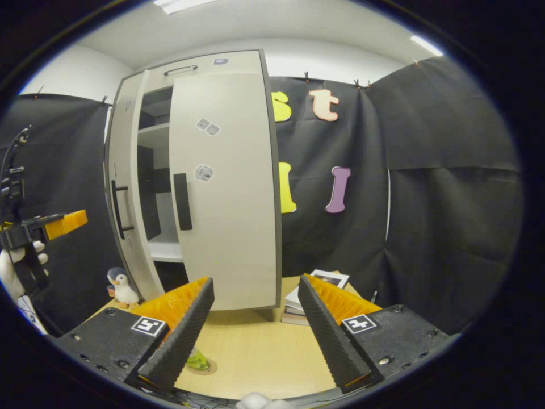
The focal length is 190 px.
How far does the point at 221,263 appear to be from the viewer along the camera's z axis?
42.9cm

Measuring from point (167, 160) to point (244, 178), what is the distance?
449mm

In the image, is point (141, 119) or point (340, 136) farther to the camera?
point (340, 136)

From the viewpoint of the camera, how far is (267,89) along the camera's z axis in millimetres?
393

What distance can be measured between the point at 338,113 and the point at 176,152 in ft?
3.19

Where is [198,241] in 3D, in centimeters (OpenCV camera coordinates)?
(-17.5, 10.0, 40.0)

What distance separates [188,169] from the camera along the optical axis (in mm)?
365

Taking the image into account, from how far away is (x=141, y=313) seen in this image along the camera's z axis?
0.213ft

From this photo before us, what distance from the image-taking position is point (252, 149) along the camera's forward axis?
15.91 inches

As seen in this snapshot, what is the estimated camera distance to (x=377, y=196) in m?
0.97

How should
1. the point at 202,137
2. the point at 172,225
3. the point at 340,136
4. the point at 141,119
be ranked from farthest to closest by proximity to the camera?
the point at 340,136, the point at 172,225, the point at 141,119, the point at 202,137

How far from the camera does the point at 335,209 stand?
991 mm

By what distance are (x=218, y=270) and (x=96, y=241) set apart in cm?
102.3

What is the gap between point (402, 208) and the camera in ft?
2.81

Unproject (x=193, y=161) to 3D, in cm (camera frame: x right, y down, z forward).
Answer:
(-17.2, -11.1, 36.5)

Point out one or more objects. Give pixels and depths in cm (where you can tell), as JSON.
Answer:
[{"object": "wooden table", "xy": [255, 353]}, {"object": "shelves", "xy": [153, 130], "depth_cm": 42.8}, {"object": "green bottle", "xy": [197, 362]}, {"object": "toy penguin", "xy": [120, 287], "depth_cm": 46.9}]

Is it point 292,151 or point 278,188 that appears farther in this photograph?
point 292,151

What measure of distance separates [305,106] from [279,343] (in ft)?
4.20
